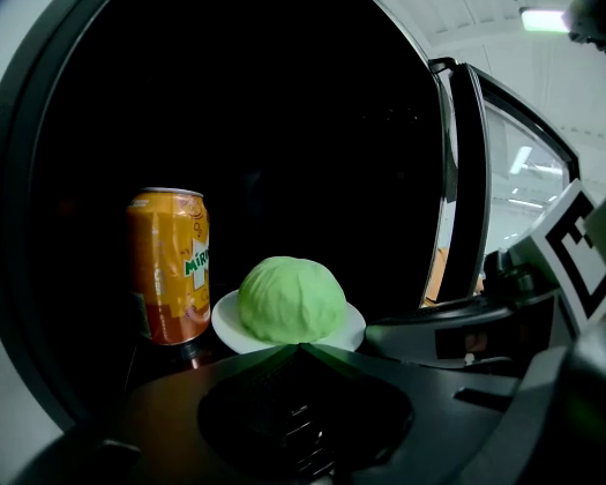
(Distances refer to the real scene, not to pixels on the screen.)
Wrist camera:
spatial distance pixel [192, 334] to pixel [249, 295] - 5.7 centimetres
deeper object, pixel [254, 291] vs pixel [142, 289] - Pixel [254, 291]
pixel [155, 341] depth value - 9.3 centimetres
